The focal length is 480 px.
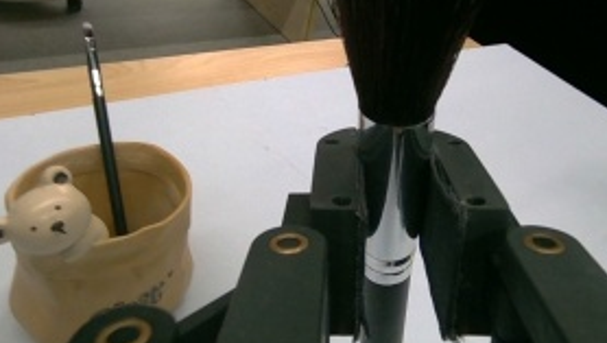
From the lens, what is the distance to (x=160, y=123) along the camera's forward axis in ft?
1.29

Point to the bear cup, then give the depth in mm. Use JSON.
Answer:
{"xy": [94, 234], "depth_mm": 203}

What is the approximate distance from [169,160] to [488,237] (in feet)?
0.66

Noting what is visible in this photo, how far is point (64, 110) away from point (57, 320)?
0.21m

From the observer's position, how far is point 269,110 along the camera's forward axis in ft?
1.43

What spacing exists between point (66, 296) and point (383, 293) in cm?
16.3

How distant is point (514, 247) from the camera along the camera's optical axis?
0.07 m

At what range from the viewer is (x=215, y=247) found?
0.31 m

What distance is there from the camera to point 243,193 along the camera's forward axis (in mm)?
351

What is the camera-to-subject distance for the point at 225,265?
0.987 ft

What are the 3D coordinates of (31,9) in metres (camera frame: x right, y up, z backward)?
(-0.957, 0.573, -1.712)

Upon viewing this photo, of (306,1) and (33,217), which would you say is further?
(306,1)

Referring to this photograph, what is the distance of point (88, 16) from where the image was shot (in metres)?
1.75

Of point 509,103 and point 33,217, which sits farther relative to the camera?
point 509,103

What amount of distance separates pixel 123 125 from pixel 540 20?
1.31m

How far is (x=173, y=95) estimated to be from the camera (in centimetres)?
42.7

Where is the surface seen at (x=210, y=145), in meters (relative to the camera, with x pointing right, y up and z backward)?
(-0.073, 0.021, -0.385)

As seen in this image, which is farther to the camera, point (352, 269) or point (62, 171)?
point (62, 171)

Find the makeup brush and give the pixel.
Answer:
(400, 66)
